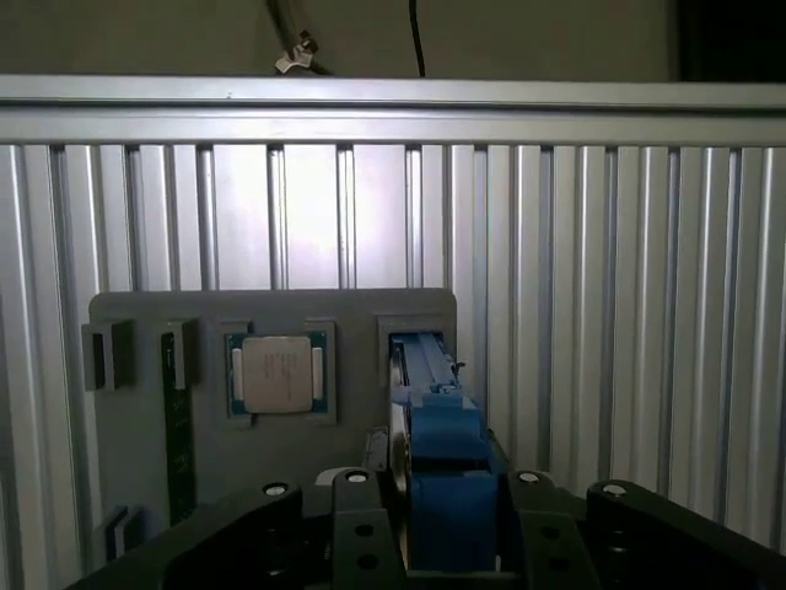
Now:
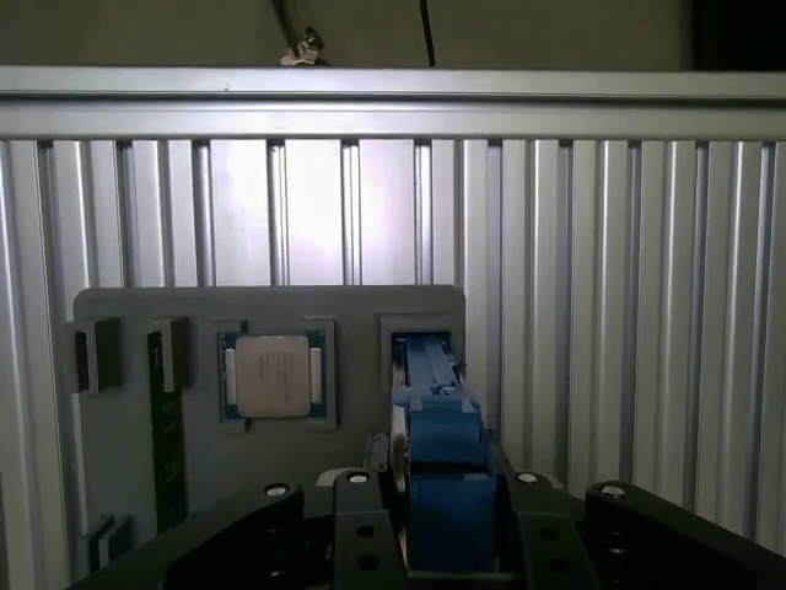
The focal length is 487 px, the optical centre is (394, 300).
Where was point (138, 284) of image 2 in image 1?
[145, 284]
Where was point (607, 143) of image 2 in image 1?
[586, 148]
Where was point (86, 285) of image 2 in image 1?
[97, 285]
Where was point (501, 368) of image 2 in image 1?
[487, 361]
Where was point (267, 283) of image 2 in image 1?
[268, 284]
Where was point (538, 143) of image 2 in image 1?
[521, 148]
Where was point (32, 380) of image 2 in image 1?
[45, 372]
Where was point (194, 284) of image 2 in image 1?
[199, 284]
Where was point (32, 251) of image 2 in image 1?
[44, 250]
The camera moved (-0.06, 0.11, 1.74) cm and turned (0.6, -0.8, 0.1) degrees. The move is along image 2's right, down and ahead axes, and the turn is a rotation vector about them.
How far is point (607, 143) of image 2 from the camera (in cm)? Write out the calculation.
In image 1: (586, 148)
Lens distortion: small
Corrected for the turn = (586, 148) rotated by (-0.6, 0.8, -0.1) degrees = (593, 152)
Disparity in x = 593 - 607 = -14 px
Pixels from centre = 593 - 394 = 199 px
Depth = (focal length * move right - pixels from centre * move ahead) / disparity = (487 * (-0.06) - 199 * 1.74) / (-14) = (-29.22 - 346.26) / (-14) = -375.48 / (-14) = 26.8 cm
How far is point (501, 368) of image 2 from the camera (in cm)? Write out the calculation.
In image 1: (487, 361)
Lens distortion: small
Corrected for the turn = (487, 361) rotated by (-0.6, 0.8, -0.1) degrees = (494, 366)
Disparity in x = 494 - 501 = -7 px, too small to triangulate
Depth by eye: about 27.6 cm
